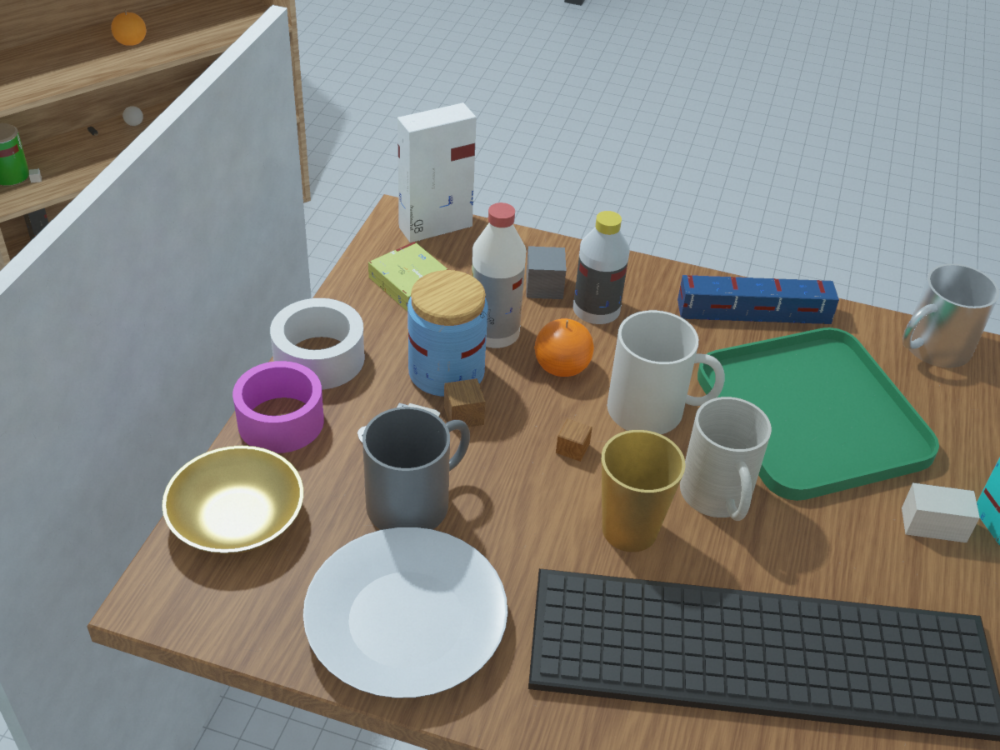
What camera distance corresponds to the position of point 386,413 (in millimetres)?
1178

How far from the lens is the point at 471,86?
10.701 ft

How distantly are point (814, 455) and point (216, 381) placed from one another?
2.551 feet

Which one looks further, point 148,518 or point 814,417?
point 148,518

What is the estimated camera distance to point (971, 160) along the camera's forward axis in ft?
10.19

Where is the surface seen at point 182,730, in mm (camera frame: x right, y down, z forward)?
(-475, 531, 1744)

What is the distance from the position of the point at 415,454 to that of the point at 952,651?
560mm

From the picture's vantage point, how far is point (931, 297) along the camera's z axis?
4.520ft

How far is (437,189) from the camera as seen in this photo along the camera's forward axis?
1508 millimetres

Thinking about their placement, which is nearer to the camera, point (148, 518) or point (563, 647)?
point (563, 647)

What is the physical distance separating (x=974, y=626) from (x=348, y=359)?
71.2 cm

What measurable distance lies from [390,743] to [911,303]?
5.163 ft

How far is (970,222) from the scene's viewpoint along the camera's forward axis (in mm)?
2902

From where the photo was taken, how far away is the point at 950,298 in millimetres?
1444

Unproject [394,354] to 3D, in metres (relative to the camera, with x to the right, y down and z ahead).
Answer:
(-0.125, -0.024, 1.389)

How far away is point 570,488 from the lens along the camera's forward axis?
1250mm

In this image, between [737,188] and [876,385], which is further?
[737,188]
